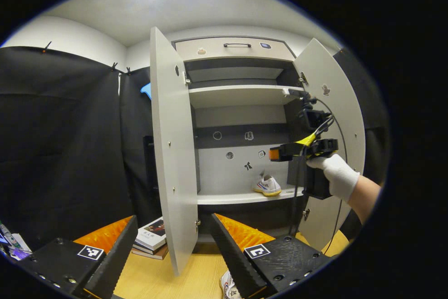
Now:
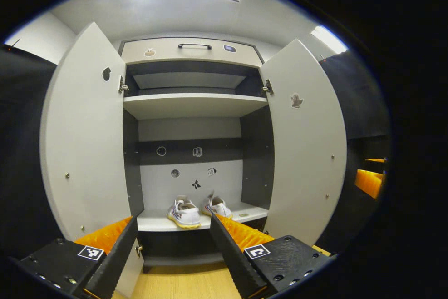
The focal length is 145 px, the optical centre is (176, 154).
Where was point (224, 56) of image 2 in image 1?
[263, 53]
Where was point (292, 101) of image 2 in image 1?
[323, 90]
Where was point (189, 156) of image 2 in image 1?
[242, 140]
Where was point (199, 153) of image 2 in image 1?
[251, 137]
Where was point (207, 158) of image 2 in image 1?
[257, 141]
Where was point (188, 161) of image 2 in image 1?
[241, 144]
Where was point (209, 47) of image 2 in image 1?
[248, 45]
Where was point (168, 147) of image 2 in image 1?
[223, 132]
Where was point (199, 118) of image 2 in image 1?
[249, 107]
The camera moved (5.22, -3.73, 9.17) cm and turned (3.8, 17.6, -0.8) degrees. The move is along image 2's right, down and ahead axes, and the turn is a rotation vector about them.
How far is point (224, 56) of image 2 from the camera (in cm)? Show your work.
Match in image 1: (263, 53)
Lens distortion: too large to triangulate
Estimated depth: about 35.5 cm
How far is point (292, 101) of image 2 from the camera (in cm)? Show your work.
Match in image 1: (323, 90)
Lens distortion: too large to triangulate
Estimated depth: about 25.9 cm
